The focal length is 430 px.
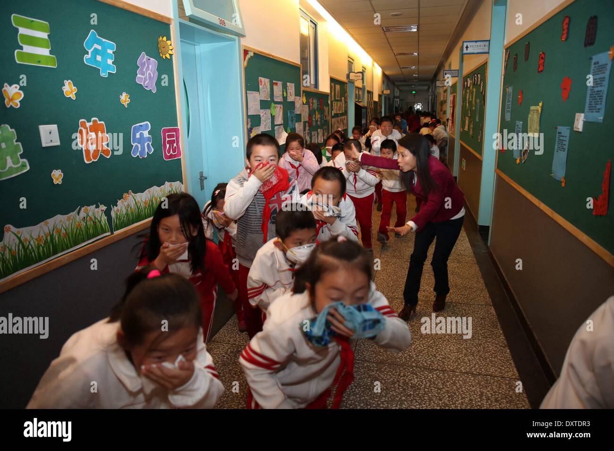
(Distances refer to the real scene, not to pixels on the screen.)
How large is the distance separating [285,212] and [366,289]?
83 centimetres

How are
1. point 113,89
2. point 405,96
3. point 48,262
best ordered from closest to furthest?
point 48,262, point 113,89, point 405,96

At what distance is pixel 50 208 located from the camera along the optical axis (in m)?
2.13

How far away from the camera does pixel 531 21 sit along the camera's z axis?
11.5 ft

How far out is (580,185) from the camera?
231cm

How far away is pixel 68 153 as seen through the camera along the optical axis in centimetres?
222

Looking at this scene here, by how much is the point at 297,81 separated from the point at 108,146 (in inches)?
167

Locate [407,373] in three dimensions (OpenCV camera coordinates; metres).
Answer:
(0.64, 0.95, 2.73)

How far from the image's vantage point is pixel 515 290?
3.68 m

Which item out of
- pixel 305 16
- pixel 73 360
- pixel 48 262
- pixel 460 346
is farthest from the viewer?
pixel 305 16

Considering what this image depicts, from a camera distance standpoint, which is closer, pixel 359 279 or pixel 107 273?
pixel 359 279

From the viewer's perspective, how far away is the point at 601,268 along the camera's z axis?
2.02 m

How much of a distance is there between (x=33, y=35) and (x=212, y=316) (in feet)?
5.40

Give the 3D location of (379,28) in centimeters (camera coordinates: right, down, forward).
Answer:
(156, -426, 924)

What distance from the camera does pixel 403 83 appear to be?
29.7m

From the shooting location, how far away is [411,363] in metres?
2.84

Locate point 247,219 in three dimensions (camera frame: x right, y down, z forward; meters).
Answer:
(-0.38, -0.04, 2.78)

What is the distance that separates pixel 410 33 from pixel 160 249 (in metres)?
9.63

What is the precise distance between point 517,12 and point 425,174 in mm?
2160

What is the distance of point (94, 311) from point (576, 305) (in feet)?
8.86

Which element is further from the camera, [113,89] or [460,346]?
[460,346]

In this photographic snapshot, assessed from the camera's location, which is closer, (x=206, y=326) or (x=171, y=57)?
(x=206, y=326)

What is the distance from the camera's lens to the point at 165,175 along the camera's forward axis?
3135mm
